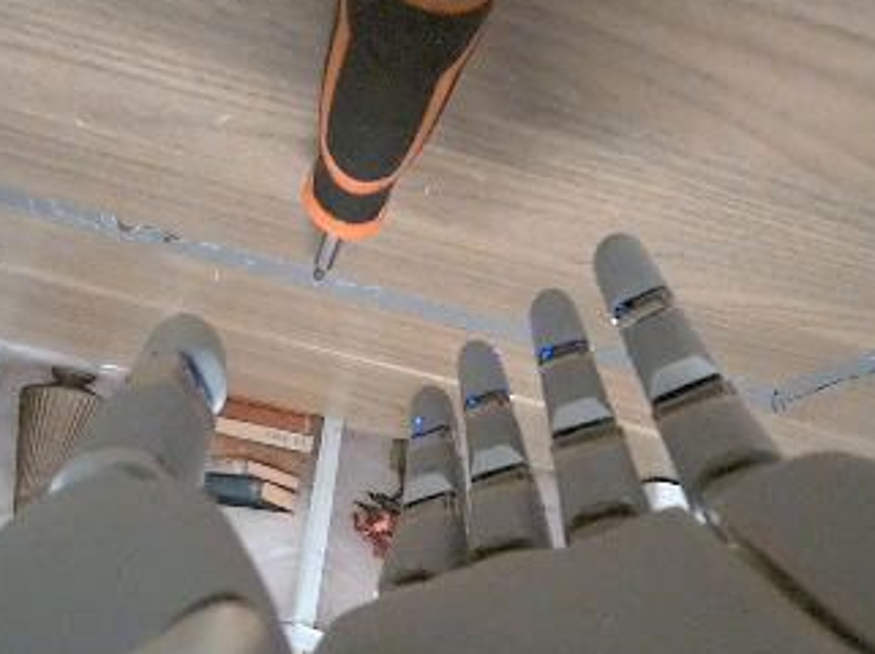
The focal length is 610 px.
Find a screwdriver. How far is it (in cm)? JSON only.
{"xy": [399, 85], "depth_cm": 16.6}
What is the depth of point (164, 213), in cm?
30.1
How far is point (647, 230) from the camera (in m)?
0.242
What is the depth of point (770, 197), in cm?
21.3
